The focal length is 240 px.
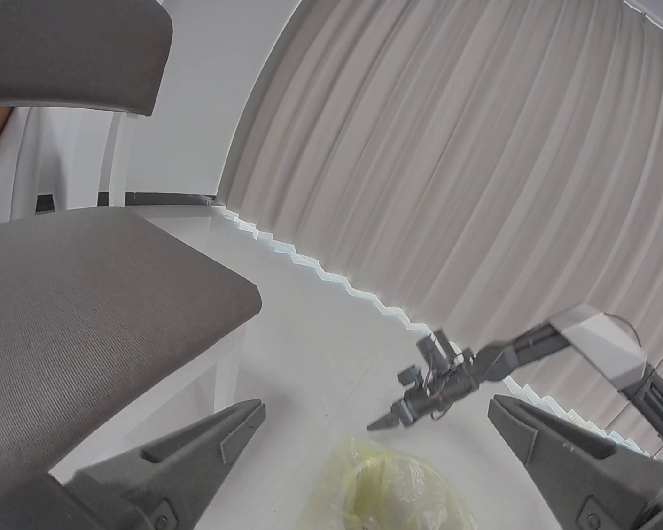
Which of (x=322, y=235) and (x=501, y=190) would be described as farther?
(x=322, y=235)

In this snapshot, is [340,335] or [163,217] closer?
[340,335]

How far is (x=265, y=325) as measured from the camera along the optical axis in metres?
0.932

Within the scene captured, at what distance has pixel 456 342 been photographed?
125.3cm

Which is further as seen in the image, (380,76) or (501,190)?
(380,76)

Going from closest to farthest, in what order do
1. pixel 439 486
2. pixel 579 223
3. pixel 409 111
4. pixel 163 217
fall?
pixel 439 486
pixel 579 223
pixel 409 111
pixel 163 217

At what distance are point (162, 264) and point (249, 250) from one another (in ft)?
4.232

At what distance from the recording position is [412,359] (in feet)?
3.436

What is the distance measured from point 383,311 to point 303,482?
3.494 feet

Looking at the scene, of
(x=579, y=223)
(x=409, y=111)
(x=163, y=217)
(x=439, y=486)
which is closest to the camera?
(x=439, y=486)

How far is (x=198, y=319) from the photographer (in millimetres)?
219

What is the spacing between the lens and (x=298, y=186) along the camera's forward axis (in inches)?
62.71

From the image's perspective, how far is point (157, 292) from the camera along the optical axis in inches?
8.91

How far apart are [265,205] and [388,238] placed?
2.976 ft

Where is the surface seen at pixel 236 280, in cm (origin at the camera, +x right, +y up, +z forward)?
(-12.2, -1.8, 30.5)

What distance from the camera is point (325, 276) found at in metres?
1.579

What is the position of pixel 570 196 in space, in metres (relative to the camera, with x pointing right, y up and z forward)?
(1.185, 0.376, 0.858)

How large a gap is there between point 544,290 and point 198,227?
2.096 meters

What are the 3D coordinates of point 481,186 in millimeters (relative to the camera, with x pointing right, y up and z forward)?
(764, 422, 1089)

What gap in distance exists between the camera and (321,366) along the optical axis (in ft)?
2.714

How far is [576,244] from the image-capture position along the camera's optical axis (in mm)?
863

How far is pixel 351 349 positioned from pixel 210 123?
1.778 meters

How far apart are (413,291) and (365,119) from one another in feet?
3.534
